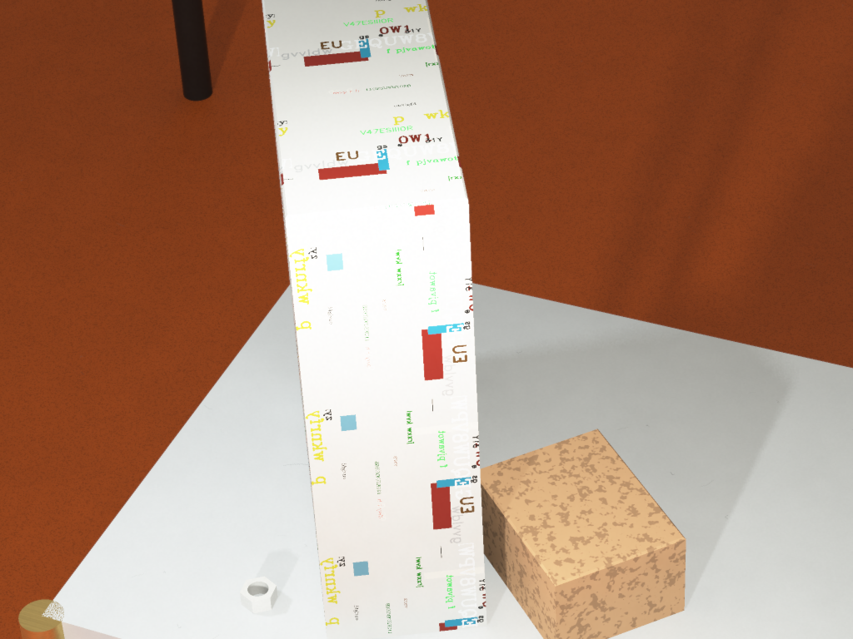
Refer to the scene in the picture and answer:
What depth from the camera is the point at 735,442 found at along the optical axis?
1085mm

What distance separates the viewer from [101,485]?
2016mm

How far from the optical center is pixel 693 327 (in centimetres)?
213.7

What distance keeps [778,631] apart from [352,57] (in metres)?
0.276

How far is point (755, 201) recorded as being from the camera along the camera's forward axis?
2.272m

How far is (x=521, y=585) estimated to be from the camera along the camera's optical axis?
100.4 centimetres

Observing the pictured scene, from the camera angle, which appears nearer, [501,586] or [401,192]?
[401,192]

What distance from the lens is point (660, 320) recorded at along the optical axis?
2146 millimetres

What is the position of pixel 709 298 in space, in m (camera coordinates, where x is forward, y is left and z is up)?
(2.167, -0.238, 0.018)

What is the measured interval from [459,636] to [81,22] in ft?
5.421

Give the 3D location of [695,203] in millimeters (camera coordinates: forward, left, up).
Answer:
(2274, -238, 103)

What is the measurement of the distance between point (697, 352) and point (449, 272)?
26.3cm

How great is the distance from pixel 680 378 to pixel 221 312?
1101mm

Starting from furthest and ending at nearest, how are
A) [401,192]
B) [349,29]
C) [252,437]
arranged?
[252,437] > [349,29] > [401,192]

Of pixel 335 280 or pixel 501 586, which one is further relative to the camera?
pixel 501 586

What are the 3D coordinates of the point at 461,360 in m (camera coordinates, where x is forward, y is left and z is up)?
(0.922, -0.013, -0.015)

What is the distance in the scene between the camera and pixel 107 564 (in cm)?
104.4

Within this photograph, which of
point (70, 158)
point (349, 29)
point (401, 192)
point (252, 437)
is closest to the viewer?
point (401, 192)

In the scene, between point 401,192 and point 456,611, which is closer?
point 401,192

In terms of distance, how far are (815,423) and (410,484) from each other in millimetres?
219

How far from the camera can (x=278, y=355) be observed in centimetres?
114.5

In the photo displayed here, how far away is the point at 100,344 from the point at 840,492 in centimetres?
118.4

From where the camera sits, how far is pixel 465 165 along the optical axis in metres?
2.335
